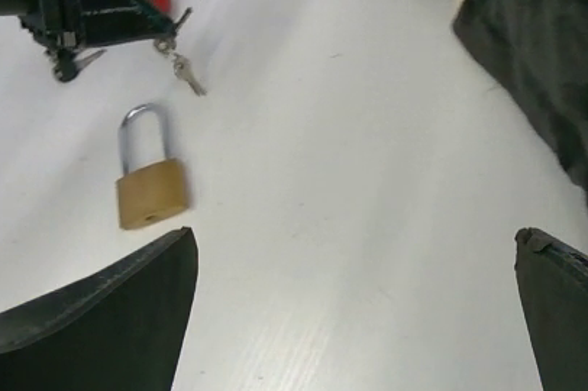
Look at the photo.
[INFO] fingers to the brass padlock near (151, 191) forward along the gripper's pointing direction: 19.6 cm
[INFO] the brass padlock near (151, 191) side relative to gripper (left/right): left
